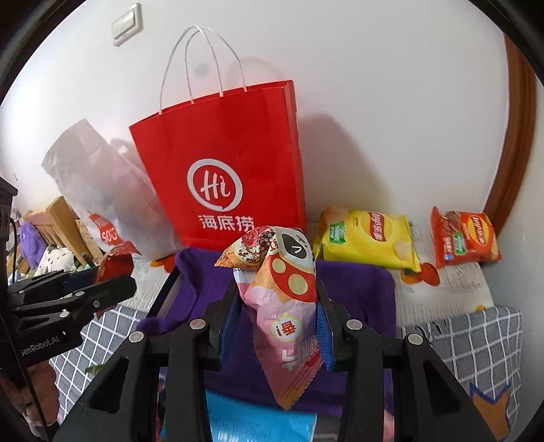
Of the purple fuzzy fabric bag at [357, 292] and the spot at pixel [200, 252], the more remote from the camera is the spot at pixel [200, 252].
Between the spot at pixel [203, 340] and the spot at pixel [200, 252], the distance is 29.9 centimeters.
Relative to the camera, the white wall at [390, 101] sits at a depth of 26.0 centimeters.
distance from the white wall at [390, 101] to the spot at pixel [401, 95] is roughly 2.5 centimeters
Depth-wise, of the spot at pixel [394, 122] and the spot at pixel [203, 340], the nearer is the spot at pixel [203, 340].
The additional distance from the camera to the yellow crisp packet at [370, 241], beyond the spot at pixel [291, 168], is 8.7 centimeters.
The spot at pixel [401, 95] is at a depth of 24.7 centimeters.
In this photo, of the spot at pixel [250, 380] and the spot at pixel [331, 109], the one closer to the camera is the spot at pixel [250, 380].
